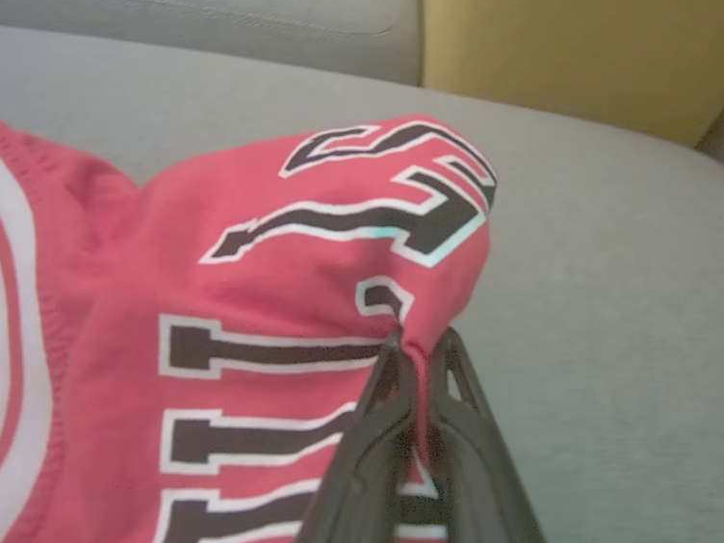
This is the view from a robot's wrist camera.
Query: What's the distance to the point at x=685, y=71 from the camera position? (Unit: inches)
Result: Its depth is about 16.6 inches.
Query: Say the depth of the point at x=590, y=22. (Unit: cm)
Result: Its depth is about 40.0 centimeters.
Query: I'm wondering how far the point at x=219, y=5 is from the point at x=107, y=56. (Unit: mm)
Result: Approximately 189 millimeters.
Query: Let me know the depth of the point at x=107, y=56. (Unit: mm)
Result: Close to 363 millimeters.
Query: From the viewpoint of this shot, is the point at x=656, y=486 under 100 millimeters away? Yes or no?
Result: no
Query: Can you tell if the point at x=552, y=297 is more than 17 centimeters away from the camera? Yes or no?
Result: yes
